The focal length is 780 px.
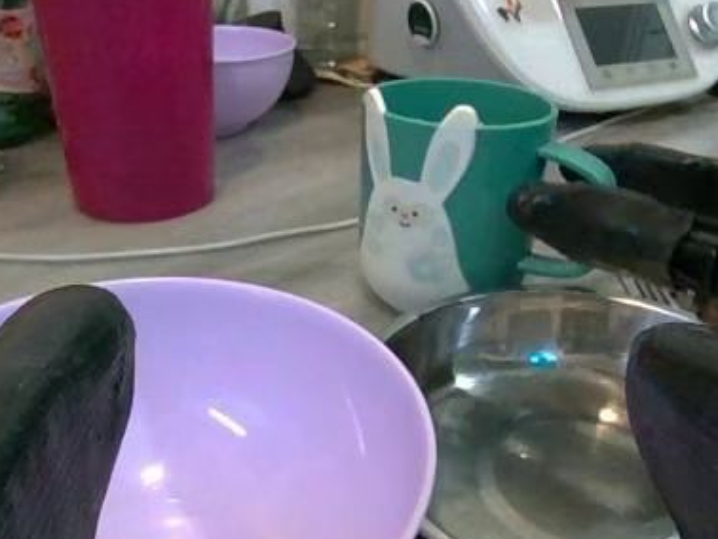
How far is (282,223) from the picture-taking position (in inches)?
17.75

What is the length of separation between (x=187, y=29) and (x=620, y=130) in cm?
37.7

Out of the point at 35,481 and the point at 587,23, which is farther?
the point at 587,23

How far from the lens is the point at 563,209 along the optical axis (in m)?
0.293

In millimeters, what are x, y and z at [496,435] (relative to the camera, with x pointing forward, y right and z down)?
(274, 49, 59)

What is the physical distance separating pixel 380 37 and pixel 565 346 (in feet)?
1.595

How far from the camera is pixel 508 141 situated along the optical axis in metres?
0.301

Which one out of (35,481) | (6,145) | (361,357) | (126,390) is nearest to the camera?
(35,481)

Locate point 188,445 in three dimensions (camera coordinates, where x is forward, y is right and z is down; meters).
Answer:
(0.233, -0.052, 0.054)

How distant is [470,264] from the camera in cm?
32.4

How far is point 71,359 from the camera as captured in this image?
77mm

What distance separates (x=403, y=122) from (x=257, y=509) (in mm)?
160

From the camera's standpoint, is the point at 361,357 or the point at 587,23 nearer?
the point at 361,357

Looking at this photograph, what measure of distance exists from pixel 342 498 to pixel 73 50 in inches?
11.54

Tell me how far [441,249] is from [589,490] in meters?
0.113

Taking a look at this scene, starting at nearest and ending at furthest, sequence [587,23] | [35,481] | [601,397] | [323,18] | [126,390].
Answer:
1. [35,481]
2. [126,390]
3. [601,397]
4. [587,23]
5. [323,18]

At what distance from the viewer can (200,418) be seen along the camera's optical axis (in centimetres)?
23.5

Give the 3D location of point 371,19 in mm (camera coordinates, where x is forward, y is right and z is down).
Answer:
(747, 11, -239)

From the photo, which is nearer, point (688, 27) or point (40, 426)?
point (40, 426)

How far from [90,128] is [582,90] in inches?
15.08

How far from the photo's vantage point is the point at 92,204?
0.437 m

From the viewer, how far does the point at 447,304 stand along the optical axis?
0.971ft

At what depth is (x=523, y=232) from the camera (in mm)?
324
